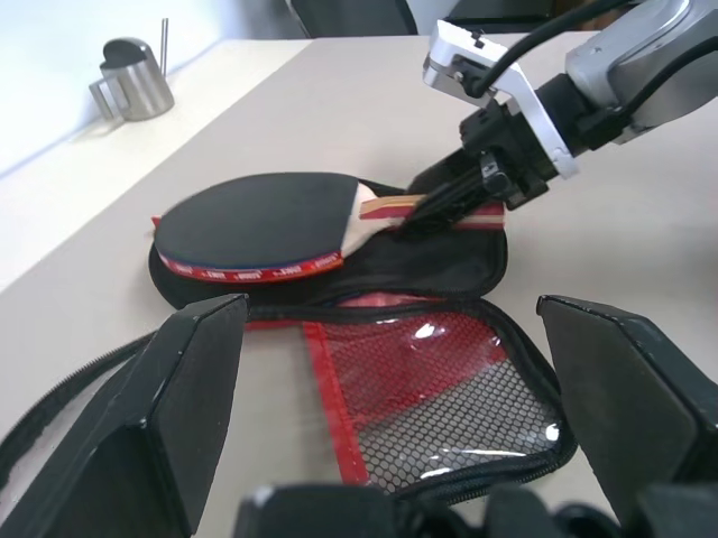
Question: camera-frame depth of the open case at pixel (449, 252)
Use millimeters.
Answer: Around 297 mm.

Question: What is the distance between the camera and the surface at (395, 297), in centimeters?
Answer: Its depth is about 27.4 cm.

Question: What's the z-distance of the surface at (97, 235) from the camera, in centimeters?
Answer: Somewhere near 41.5 cm.

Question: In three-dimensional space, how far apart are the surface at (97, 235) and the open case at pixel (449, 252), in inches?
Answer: Estimated: 13.1 in.

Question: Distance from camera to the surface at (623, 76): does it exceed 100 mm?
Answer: Yes

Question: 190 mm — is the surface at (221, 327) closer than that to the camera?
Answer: Yes

